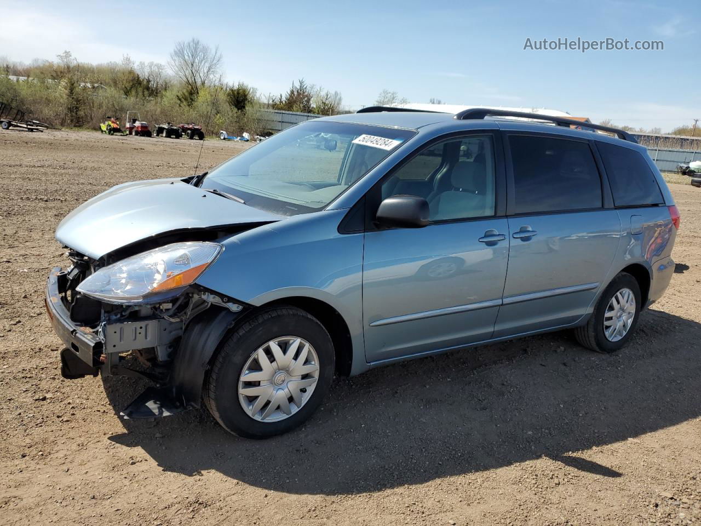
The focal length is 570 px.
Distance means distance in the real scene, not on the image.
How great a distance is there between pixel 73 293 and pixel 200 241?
110cm

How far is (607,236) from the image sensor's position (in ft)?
15.4

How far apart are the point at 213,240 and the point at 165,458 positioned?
1.21 m

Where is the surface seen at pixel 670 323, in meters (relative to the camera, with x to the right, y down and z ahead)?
(3.44, 0.65, 6.17)

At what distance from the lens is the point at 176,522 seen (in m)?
2.64

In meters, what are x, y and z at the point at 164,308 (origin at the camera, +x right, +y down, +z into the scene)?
(-0.99, 0.24, 3.04)

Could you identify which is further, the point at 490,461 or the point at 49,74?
the point at 49,74

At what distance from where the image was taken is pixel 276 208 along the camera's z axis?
140 inches

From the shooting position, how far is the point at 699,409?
4336mm

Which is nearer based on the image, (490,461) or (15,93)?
(490,461)

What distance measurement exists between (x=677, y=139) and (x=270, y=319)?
44559mm

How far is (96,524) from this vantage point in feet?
8.46

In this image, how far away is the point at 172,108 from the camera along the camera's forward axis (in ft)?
156

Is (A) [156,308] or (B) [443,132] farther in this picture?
(B) [443,132]

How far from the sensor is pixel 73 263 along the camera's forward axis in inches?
148

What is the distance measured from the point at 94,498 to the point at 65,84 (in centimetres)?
4392

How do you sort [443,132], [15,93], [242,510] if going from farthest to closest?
[15,93] → [443,132] → [242,510]

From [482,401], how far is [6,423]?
3.03 m

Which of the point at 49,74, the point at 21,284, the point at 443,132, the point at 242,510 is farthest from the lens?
the point at 49,74

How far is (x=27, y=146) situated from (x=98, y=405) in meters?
19.6

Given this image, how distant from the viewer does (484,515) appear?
2.89 meters

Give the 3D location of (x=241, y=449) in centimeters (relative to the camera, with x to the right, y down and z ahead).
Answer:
(-62, 106, 325)

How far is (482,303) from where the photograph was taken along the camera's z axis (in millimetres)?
4016
